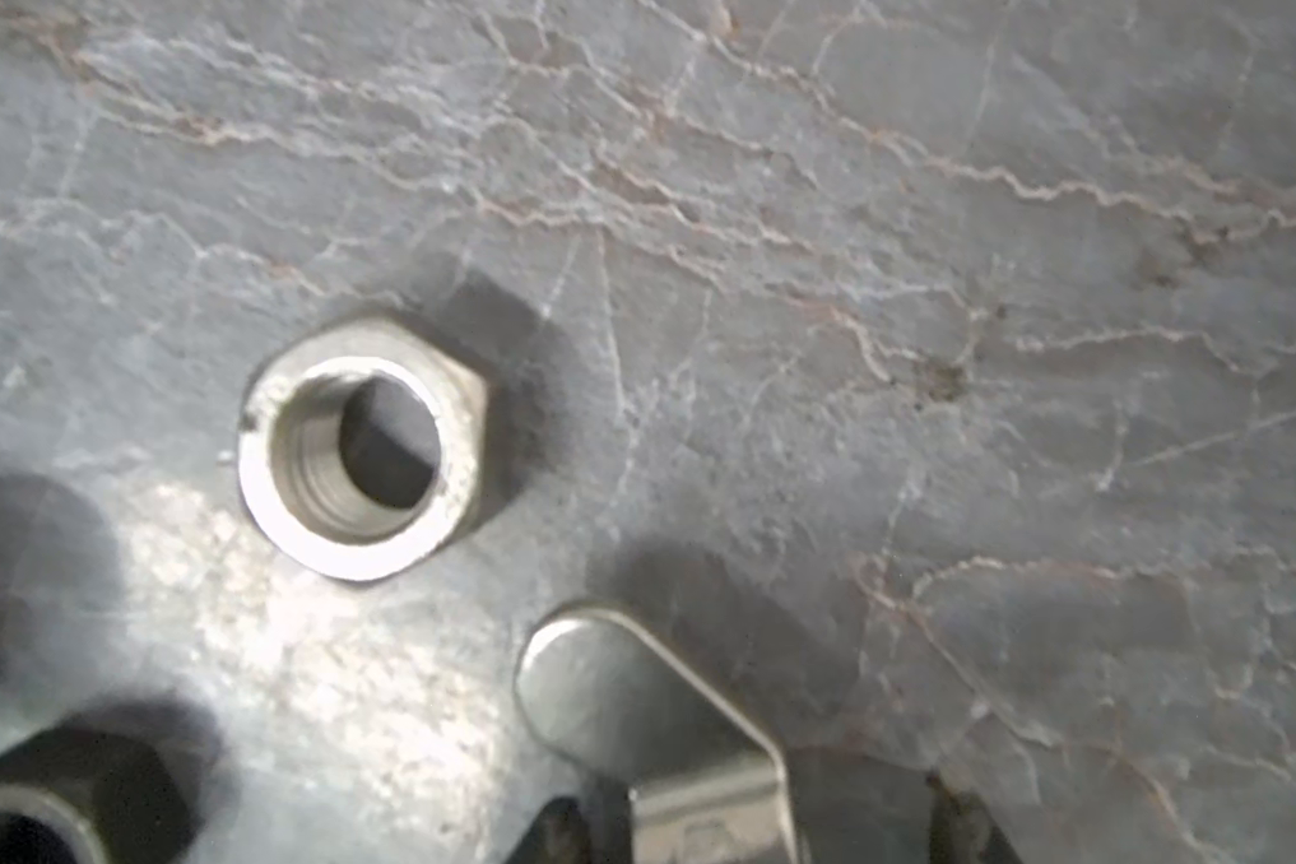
depth to the black nut seen at (x=50, y=846)	9cm
measured depth of the silver nut seen at (x=321, y=518)	9cm
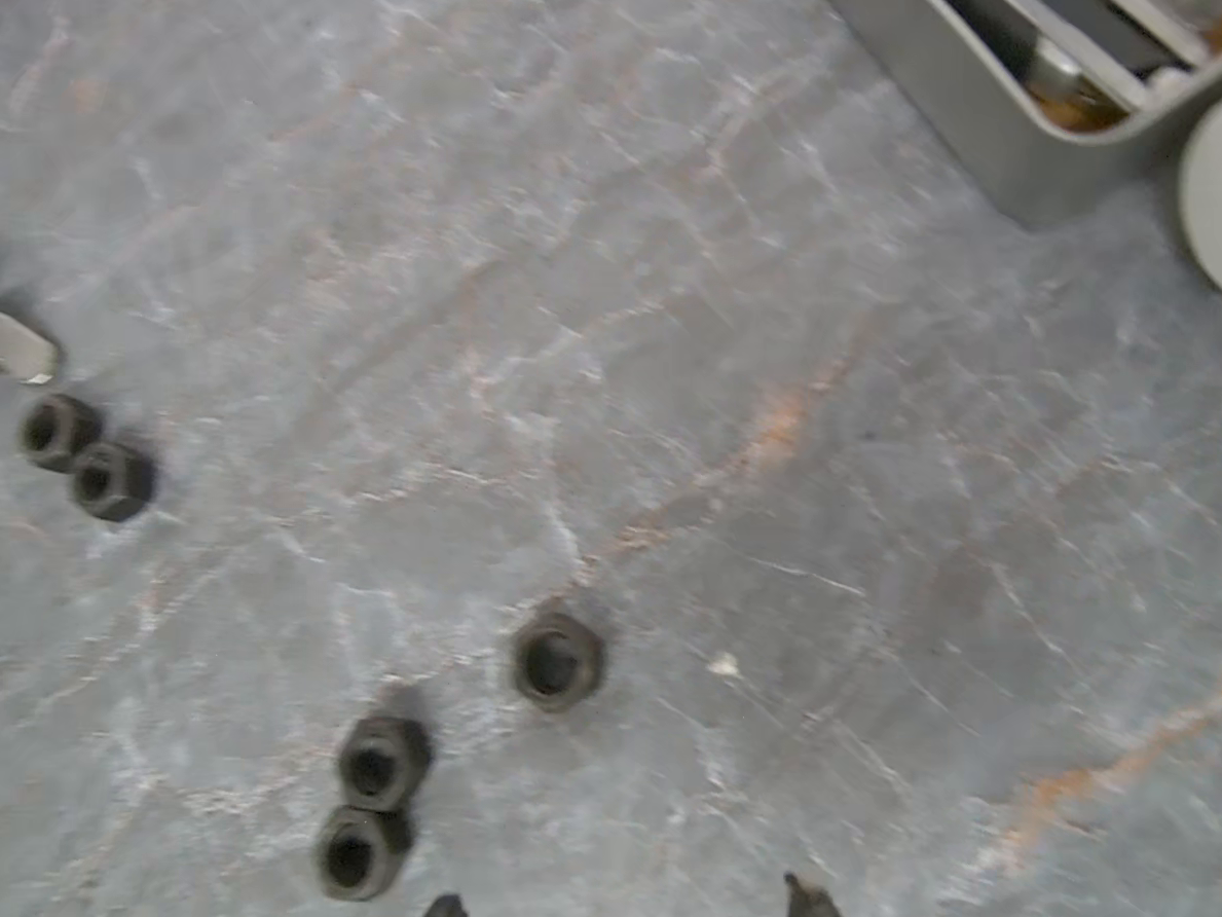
depth to the black nut seen at (x=112, y=477)	22cm
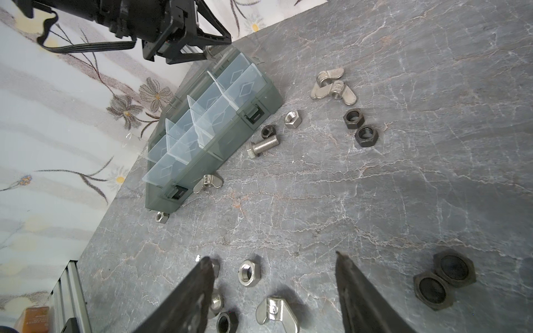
depth to the silver nut seen at (x=250, y=268)	22cm
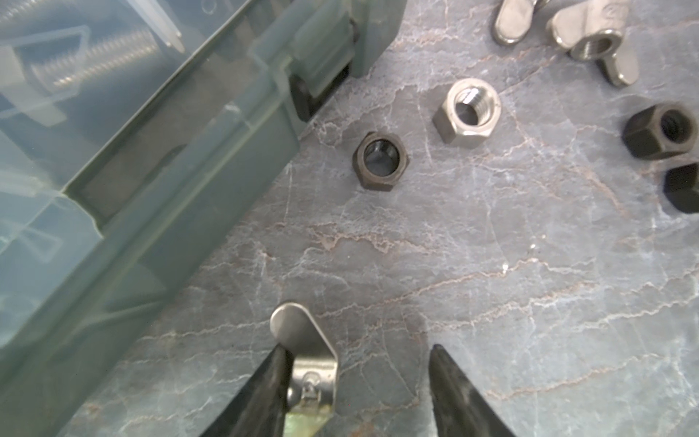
depth to the black nut seen at (x=379, y=160)	10cm
